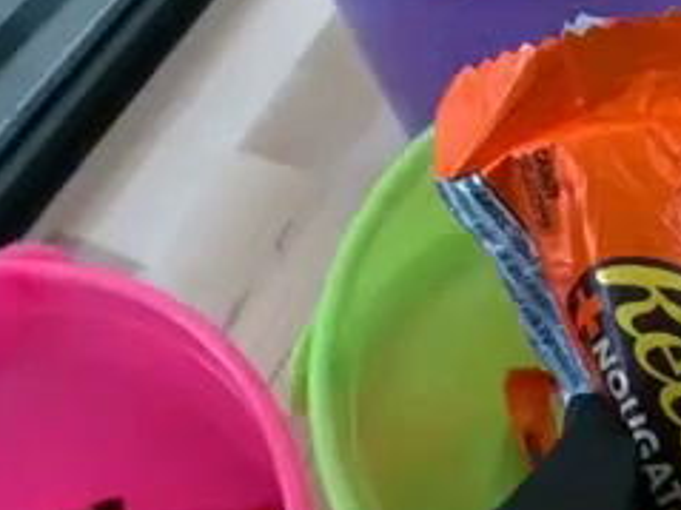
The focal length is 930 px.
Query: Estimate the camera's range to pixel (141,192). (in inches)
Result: 14.4
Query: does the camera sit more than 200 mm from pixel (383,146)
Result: Yep
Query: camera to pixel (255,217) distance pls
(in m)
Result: 0.346
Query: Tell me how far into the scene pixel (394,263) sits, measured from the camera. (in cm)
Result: 20.0
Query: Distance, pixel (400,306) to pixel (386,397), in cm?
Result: 2.1
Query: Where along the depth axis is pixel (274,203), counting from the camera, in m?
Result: 0.348
